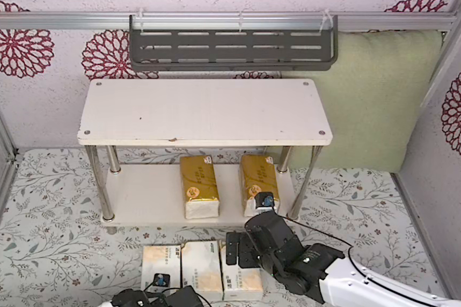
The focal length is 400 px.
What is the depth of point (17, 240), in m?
1.039
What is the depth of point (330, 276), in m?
0.575
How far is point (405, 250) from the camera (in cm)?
101.6
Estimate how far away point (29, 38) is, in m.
1.000
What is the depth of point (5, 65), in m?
1.055
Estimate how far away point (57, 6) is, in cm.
94.5
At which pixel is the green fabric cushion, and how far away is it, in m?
(374, 94), 0.999 m
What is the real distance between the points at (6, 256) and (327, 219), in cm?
84.0
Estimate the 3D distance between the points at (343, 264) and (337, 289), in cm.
4.2
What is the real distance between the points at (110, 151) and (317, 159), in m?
0.512
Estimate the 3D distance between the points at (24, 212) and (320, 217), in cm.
80.6
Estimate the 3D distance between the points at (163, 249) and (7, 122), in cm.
64.9
